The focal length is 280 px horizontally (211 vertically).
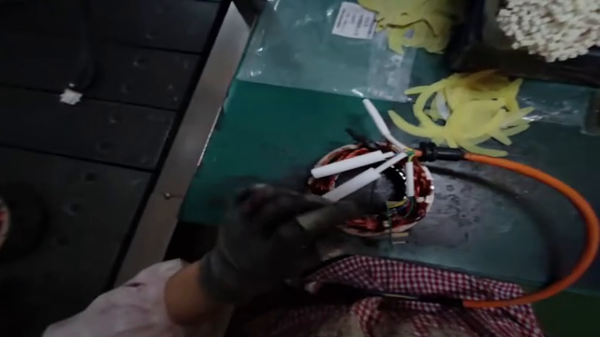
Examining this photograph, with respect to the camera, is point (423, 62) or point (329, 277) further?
point (329, 277)

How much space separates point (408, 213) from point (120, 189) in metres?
0.33

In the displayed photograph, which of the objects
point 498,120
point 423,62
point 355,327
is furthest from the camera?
point 423,62

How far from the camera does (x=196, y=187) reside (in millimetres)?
342

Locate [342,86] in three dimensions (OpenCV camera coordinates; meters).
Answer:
(0.051, -0.128, 0.326)

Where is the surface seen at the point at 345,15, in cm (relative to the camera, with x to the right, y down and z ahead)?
(5.8, -25.2, 34.5)

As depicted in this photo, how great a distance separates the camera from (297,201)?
0.666 ft

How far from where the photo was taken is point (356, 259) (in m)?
0.38

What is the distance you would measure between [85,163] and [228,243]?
0.27m

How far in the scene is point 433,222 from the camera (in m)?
0.29

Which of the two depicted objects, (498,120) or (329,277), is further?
(329,277)

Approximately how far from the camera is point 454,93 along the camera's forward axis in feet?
0.99

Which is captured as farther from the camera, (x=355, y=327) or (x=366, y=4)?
(x=366, y=4)

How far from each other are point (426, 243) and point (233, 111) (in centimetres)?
29.5

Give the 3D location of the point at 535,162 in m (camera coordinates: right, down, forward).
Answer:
(0.259, -0.009, 0.281)

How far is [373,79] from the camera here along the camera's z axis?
323mm

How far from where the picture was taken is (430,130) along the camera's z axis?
0.30 m

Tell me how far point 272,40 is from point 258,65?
47 mm

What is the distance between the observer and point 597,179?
268 mm

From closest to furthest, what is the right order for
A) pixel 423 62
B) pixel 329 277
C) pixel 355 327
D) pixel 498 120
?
1. pixel 355 327
2. pixel 498 120
3. pixel 423 62
4. pixel 329 277

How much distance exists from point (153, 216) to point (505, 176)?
0.40m

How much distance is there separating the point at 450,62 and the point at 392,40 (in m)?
0.08

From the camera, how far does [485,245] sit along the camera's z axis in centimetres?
27.9
